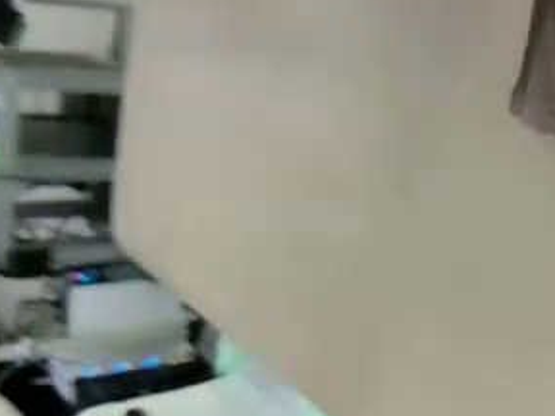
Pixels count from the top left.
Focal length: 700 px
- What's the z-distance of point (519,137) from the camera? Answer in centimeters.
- approximately 37.8cm
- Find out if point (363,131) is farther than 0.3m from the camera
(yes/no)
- yes
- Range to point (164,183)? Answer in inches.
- approximately 28.8in
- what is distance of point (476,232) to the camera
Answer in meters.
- approximately 0.404m
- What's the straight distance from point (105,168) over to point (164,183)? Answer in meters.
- approximately 1.509m
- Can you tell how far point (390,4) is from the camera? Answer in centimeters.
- approximately 46.0cm
